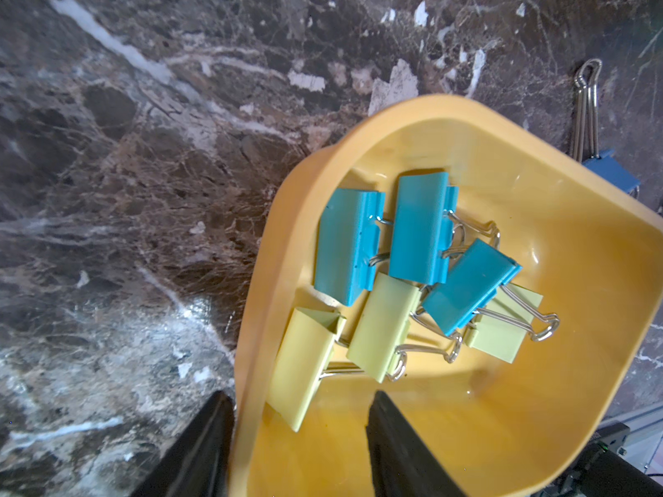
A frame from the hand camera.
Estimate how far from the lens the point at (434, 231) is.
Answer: 0.138 metres
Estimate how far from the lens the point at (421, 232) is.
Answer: 0.142 metres
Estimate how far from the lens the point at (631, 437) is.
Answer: 0.448 metres
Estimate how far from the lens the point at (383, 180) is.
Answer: 0.151 metres
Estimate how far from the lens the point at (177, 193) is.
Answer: 0.111 metres
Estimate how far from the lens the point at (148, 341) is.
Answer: 0.121 metres
